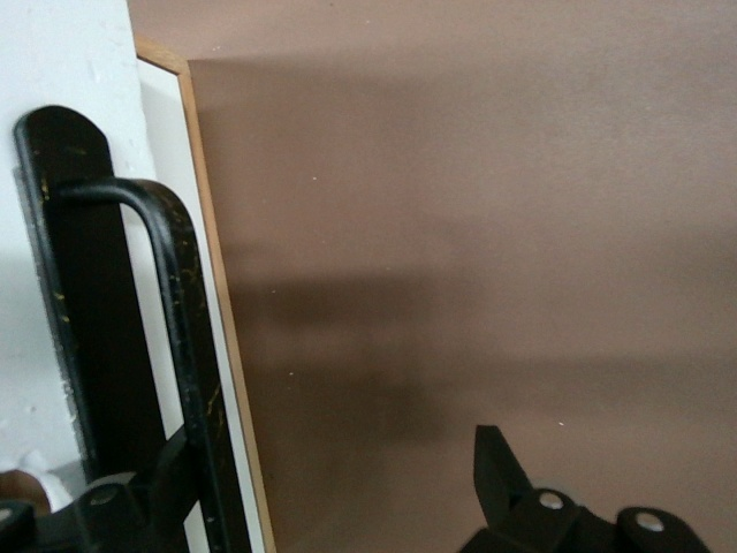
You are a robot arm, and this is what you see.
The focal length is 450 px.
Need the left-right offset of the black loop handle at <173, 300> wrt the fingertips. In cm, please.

left by 4.3 cm

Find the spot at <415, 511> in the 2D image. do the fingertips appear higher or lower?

higher

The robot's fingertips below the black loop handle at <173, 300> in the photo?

yes

